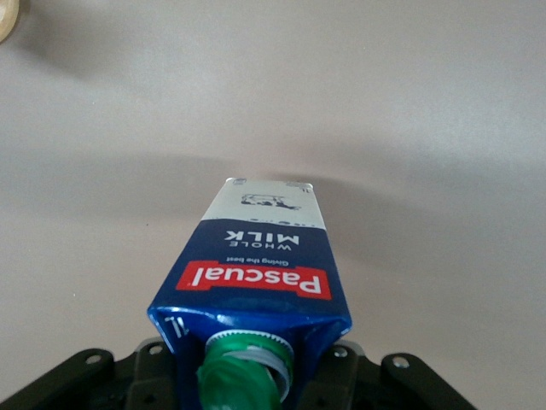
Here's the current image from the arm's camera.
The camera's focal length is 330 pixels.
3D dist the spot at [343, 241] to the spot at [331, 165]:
10.5 cm
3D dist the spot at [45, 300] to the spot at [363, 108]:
50.9 cm
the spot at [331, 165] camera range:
42.0 cm
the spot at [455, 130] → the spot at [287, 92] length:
21.3 cm
